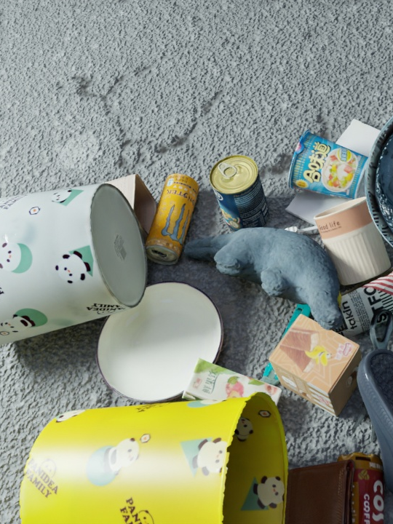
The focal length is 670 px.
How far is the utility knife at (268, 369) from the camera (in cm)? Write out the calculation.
Opposite edges: (306, 304), (268, 383)
Actual size parallel to the image plane: about 12.7 cm
Apparent size = sqrt((306 - 268)^2 + (383 - 304)^2) = 88 px
Depth = focal length * actual size / apparent size = 670 * 12.7 / 88 = 96.7 cm
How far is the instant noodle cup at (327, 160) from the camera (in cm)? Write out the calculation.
Opposite edges: (292, 154), (362, 175)
Actual size parallel to the image plane: about 11.3 cm
Apparent size = sqrt((362 - 292)^2 + (175 - 154)^2) = 73 px
Depth = focal length * actual size / apparent size = 670 * 11.3 / 73 = 103.7 cm
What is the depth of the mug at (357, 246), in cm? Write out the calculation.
Opposite edges: (336, 205), (369, 280)
Actual size parallel to the image plane: about 11.8 cm
Apparent size = sqrt((369 - 336)^2 + (280 - 205)^2) = 82 px
Depth = focal length * actual size / apparent size = 670 * 11.8 / 82 = 96.4 cm
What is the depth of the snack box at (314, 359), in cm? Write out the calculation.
Opposite edges: (278, 343), (356, 387)
Actual size parallel to the image plane: about 11.9 cm
Apparent size = sqrt((356 - 278)^2 + (387 - 343)^2) = 90 px
Depth = focal length * actual size / apparent size = 670 * 11.9 / 90 = 88.6 cm
